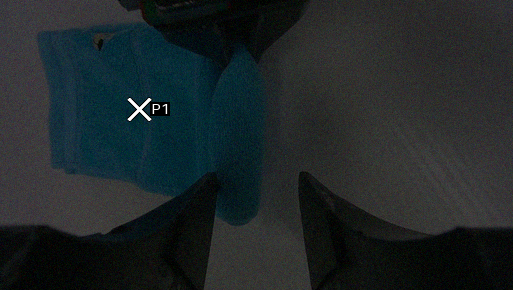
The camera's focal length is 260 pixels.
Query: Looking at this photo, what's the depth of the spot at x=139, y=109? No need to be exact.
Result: About 195 millimetres.
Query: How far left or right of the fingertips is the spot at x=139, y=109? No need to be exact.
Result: Left: 89 millimetres.
